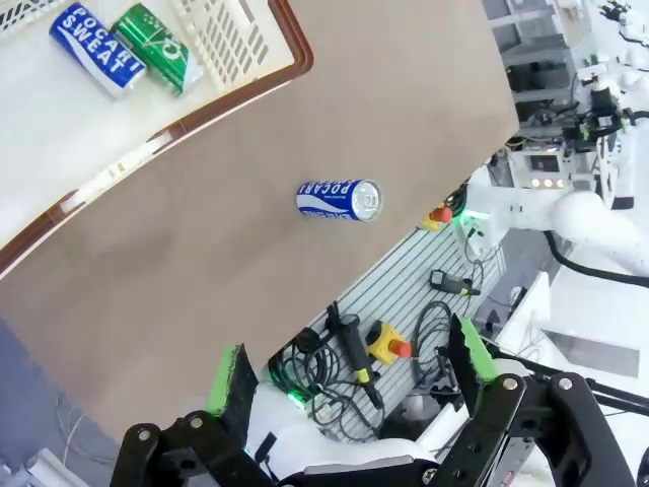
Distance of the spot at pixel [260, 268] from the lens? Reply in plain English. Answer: The distance from the camera to the spot at pixel [260, 268] is 20.5 inches.
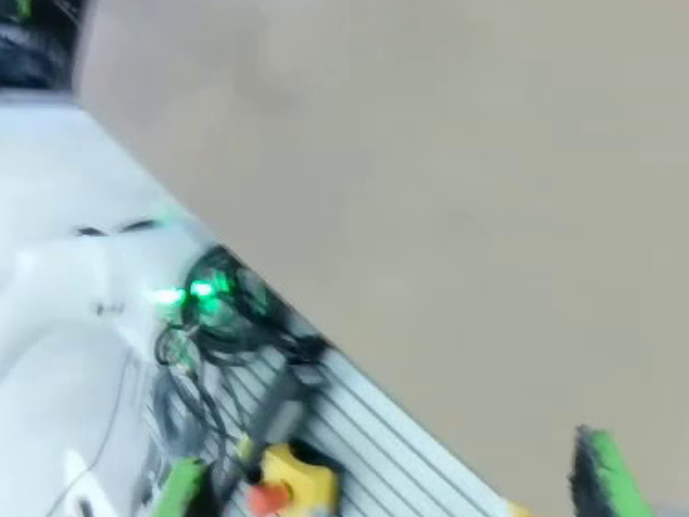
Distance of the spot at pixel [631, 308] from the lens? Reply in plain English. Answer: The distance from the camera to the spot at pixel [631, 308] is 16.0 inches.
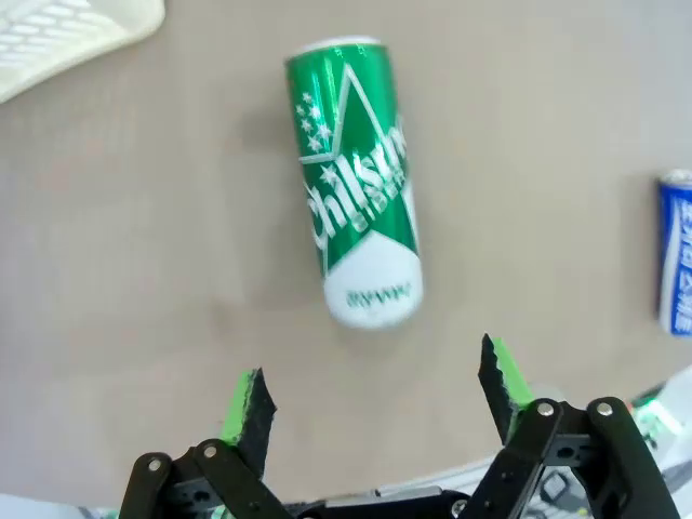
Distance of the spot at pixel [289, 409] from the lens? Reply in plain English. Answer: The distance from the camera to the spot at pixel [289, 409] is 9.8 inches.
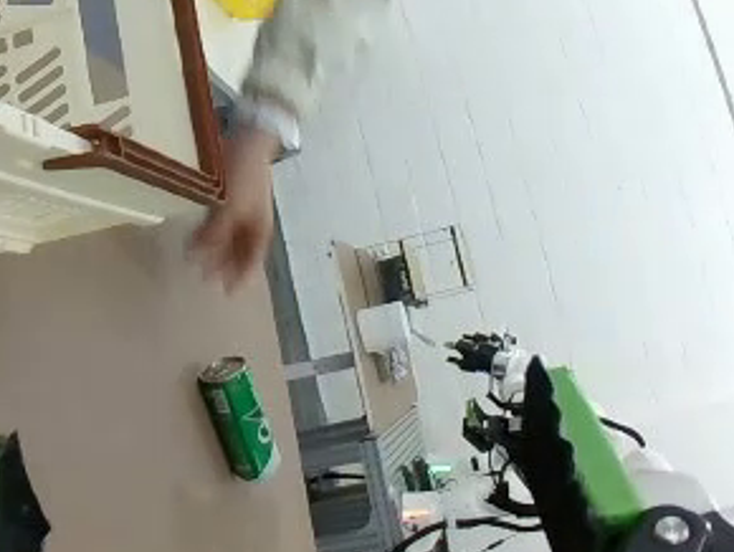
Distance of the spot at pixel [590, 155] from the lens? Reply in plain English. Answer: The distance from the camera to the spot at pixel [590, 155] is 187.8 inches.
